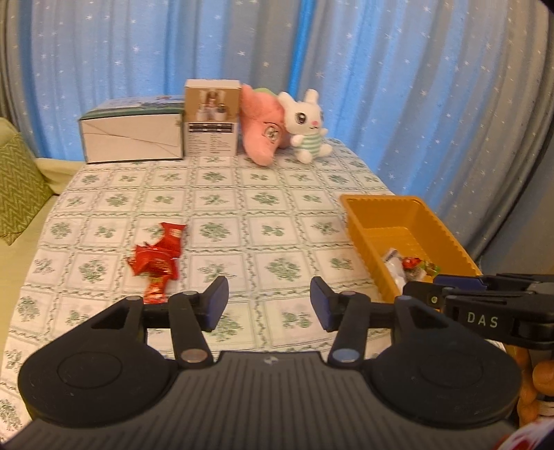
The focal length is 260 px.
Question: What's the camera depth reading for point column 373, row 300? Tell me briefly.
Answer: About 0.363 metres.

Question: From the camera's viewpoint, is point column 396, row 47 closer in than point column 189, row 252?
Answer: No.

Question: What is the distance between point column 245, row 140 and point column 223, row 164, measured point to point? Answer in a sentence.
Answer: The distance is about 0.087 metres.

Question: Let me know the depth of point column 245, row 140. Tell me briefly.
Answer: Estimated at 0.632 metres.

